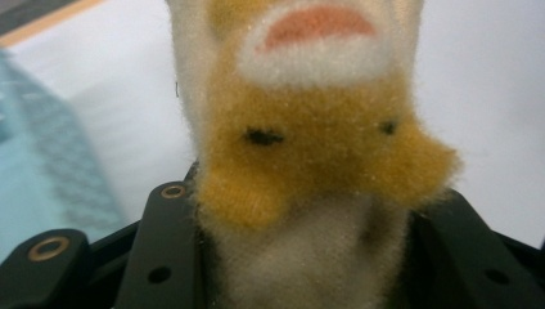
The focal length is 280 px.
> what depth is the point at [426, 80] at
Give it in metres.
The camera is 0.238 m from the point at [426, 80].
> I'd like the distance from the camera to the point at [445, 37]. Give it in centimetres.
About 25.2 cm.
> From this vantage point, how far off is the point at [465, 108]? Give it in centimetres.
Somewhere near 22.8 cm.
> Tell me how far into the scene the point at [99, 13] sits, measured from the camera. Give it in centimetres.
The depth is 26.9 cm.
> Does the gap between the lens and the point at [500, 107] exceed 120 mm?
Yes.
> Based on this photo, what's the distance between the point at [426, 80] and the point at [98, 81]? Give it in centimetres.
Around 28.5 cm.
